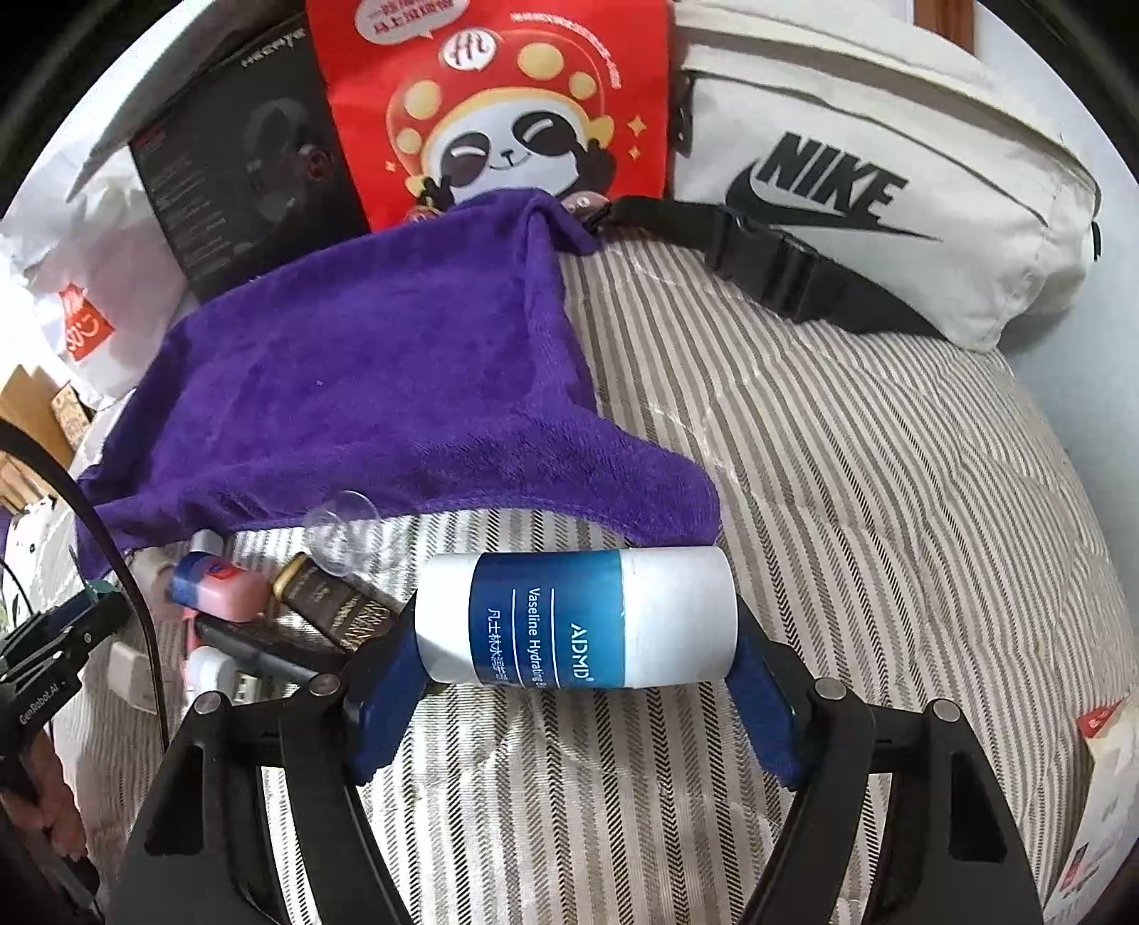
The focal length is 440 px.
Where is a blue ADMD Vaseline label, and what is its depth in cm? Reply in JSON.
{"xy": [547, 615], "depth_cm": 9.4}
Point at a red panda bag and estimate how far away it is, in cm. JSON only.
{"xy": [587, 133], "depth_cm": 22.4}
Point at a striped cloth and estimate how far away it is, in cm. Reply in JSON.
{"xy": [911, 531], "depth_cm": 14.0}
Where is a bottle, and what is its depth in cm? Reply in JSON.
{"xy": [614, 617], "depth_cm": 9.3}
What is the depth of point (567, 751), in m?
0.113
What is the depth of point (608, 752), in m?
0.112
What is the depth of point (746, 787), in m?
0.100
